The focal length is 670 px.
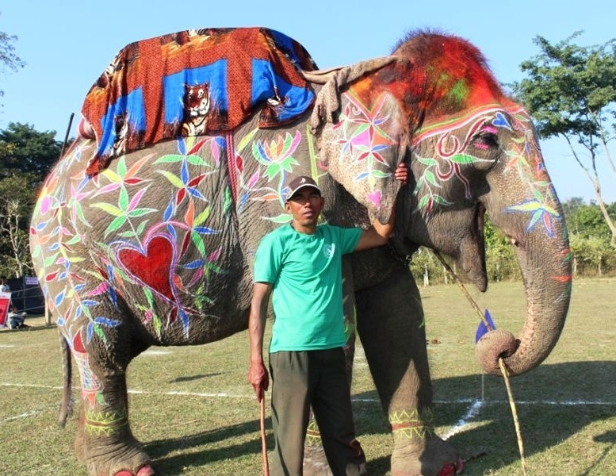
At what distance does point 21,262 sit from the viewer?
1194 inches

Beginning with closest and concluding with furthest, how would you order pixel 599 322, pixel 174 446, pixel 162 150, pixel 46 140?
pixel 162 150 < pixel 174 446 < pixel 599 322 < pixel 46 140

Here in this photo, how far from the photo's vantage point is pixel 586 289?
2183cm

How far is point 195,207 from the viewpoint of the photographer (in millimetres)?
3818

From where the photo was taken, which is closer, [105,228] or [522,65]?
[105,228]

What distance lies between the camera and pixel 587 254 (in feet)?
99.0

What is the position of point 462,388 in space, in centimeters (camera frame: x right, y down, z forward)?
(150, 145, 648)

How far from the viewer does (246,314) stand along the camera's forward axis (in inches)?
158

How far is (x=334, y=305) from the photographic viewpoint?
10.4 feet

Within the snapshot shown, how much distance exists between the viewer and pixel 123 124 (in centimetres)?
398

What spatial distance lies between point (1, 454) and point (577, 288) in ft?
70.2

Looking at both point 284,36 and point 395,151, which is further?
point 284,36

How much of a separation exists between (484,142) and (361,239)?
32.3 inches

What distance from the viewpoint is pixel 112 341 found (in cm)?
412

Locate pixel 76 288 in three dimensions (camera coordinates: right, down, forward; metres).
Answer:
(-1.43, 0.31, 4.13)

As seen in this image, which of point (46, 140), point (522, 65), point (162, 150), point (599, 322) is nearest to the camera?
point (162, 150)

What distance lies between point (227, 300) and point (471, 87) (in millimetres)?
1819

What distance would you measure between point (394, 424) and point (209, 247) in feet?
5.22

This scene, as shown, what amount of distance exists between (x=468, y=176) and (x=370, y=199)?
56 cm

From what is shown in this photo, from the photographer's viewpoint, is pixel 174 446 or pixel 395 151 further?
pixel 174 446

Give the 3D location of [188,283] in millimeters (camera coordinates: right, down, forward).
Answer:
(-699, 266, 3910)

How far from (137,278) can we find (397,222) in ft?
5.17

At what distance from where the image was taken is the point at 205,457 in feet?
15.3
